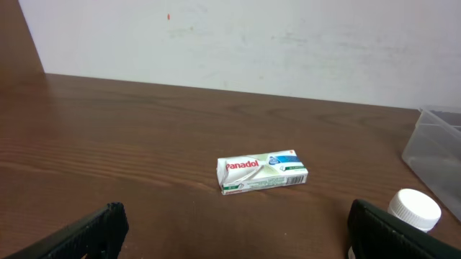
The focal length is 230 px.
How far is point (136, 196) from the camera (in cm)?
30.5
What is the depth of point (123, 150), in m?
0.387
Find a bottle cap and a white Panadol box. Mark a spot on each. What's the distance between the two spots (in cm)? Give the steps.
Bottle cap: at (413, 207), depth: about 17.7 cm
White Panadol box: at (252, 172), depth: about 31.9 cm
Offset in the image plane: about 11.2 cm
Depth offset = 31.9 - 17.7 = 14.2 cm
Straight-line distance = sqrt(offset in the image plane^2 + depth offset^2) = sqrt(11.2^2 + 14.2^2) = 18.1 cm
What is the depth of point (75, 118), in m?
0.459
